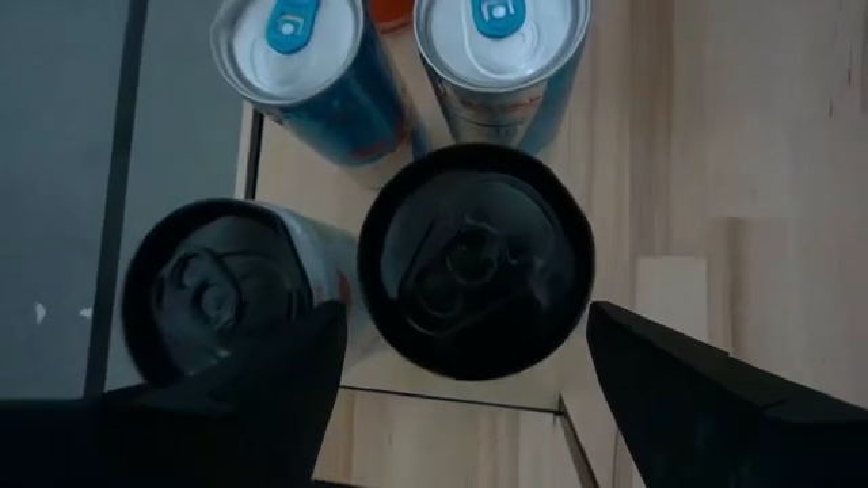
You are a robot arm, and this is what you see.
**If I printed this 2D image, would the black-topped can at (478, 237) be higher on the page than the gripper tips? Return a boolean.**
true

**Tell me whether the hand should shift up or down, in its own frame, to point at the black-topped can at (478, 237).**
up

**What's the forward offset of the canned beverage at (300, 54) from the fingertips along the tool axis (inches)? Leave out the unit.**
2.1

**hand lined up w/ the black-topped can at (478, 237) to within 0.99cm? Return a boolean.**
false

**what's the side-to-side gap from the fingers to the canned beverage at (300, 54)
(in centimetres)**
5.3 left

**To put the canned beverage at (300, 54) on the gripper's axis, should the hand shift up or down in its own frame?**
up

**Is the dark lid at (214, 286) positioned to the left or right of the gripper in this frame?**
left

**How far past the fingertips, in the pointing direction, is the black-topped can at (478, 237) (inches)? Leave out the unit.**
0.3

